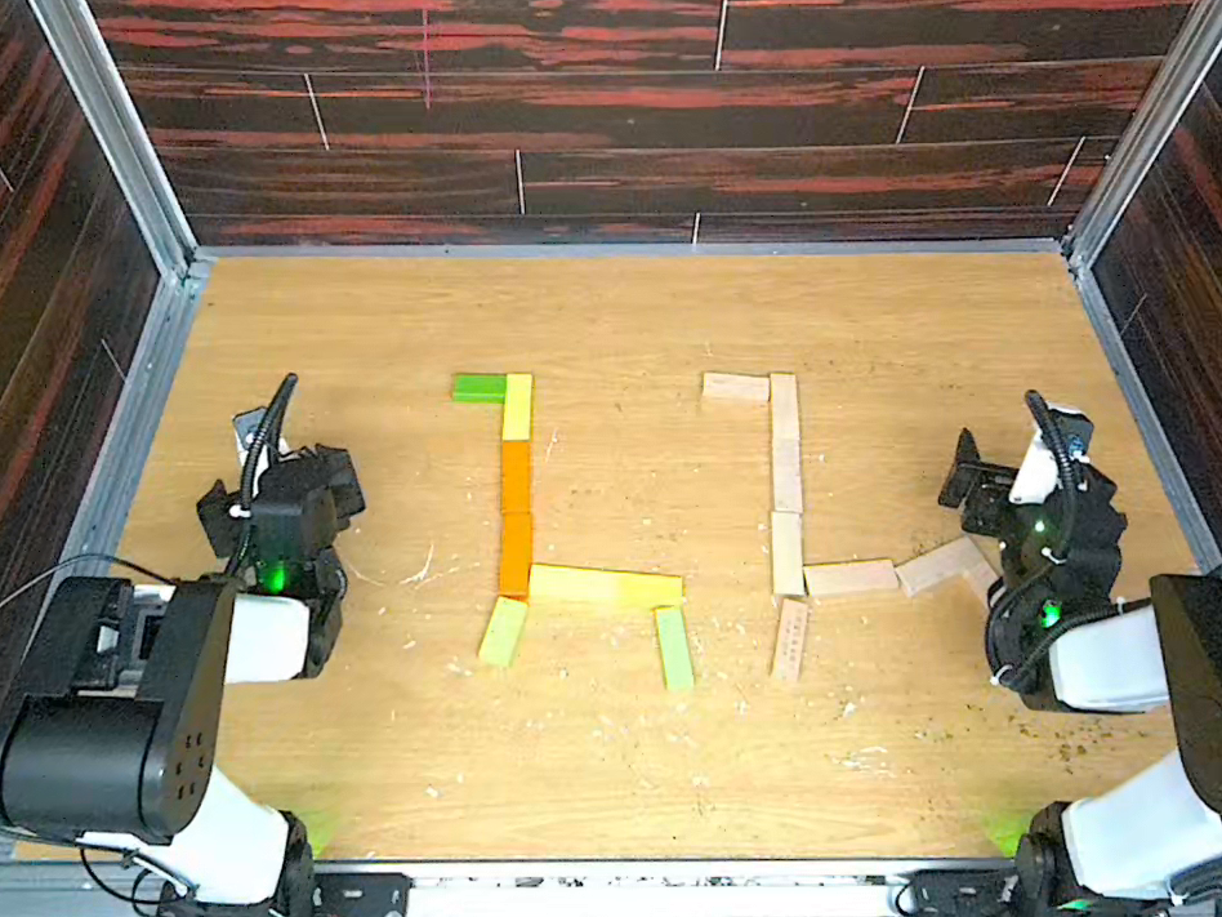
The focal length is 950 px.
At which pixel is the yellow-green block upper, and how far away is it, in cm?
(518, 395), 105.4 cm
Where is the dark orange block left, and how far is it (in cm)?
(516, 459), 101.8 cm
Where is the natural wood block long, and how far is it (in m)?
(786, 499), 0.978 m
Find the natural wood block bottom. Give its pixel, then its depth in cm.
(793, 627), 89.5 cm
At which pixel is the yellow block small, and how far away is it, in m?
(638, 593), 0.928 m
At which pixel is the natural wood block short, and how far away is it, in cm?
(857, 577), 93.5 cm
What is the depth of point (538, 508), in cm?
99.5
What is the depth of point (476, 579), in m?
0.94
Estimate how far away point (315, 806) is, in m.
0.81
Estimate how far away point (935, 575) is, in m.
0.93
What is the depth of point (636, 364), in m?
1.11
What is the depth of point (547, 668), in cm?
88.1
